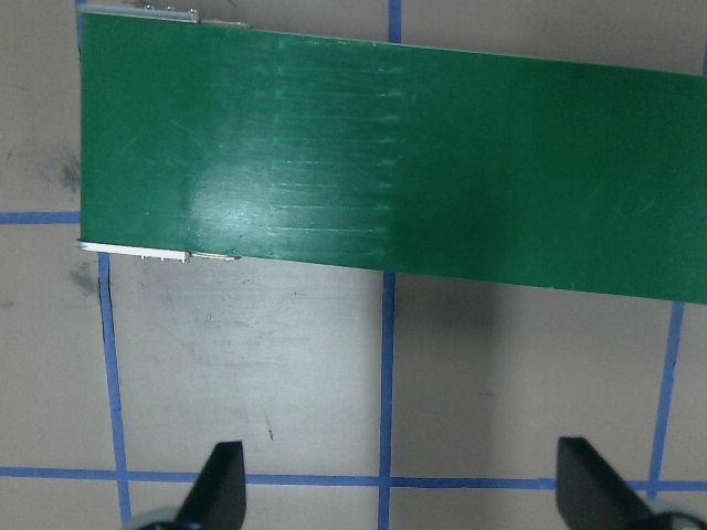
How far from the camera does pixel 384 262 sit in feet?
1.171

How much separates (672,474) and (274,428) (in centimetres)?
36.0

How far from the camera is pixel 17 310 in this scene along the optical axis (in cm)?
44.5

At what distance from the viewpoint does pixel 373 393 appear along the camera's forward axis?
0.451 metres

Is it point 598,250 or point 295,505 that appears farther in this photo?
point 295,505

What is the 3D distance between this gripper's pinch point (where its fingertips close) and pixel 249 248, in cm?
22.6

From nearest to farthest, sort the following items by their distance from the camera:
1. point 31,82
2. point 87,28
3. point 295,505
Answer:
1. point 87,28
2. point 31,82
3. point 295,505

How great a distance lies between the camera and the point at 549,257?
355mm

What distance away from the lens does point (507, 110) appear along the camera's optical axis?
0.340 metres

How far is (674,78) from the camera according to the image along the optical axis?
1.097ft

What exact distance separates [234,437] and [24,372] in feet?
0.645

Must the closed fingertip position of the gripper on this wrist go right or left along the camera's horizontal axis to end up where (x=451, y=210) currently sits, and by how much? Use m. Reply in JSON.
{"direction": "right", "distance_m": 0.052}

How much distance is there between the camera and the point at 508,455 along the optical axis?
0.458 m

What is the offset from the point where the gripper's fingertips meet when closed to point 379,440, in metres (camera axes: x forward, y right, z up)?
(0.298, 0.007, -0.100)

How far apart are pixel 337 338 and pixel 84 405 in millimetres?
238

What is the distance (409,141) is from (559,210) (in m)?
0.113

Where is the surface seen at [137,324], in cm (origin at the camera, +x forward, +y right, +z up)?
(44.5, -19.2, -5.2)

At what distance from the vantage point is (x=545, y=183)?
0.347 meters

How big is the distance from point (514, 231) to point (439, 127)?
88 mm

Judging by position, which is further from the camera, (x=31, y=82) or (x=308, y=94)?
(x=31, y=82)

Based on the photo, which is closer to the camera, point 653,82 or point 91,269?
point 653,82

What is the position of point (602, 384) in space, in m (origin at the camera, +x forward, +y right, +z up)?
(0.444, 0.212, -0.105)

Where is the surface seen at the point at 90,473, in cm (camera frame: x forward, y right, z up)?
(47.2, -24.9, -19.4)

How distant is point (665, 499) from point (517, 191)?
33.4cm

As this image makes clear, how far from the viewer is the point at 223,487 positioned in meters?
0.123

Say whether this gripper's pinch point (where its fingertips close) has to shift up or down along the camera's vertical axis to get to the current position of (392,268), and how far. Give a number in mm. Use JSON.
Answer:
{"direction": "up", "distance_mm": 55}

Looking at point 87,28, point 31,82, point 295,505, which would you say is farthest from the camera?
point 295,505
